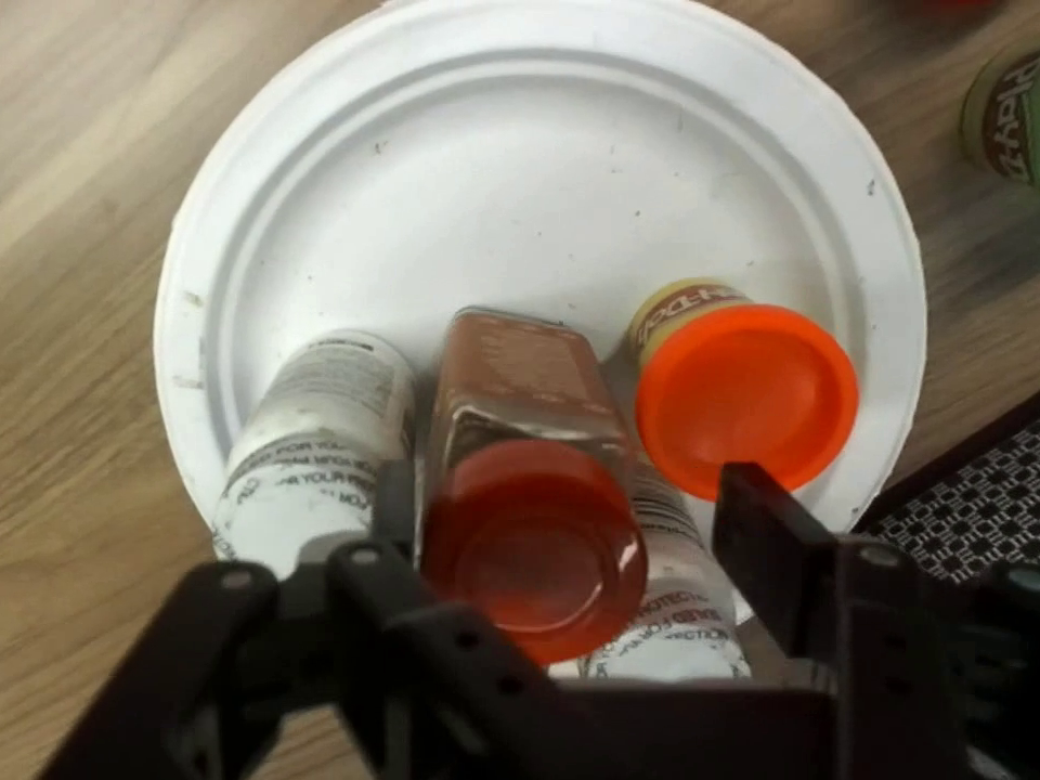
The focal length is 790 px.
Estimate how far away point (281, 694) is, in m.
0.115
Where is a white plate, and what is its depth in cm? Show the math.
Position in the image: (519, 155)
Endpoints: (169, 247), (921, 270)
Size in pixels = sqrt((921 - 169)^2 + (270 - 247)^2) = 752 px
Actual size ≈ 20.1 cm
Distance from the camera = focal length * actual size / size in pixels = 790 * 20.1 / 752 = 21.1 cm
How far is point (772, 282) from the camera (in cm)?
23.0
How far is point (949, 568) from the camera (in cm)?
22.2
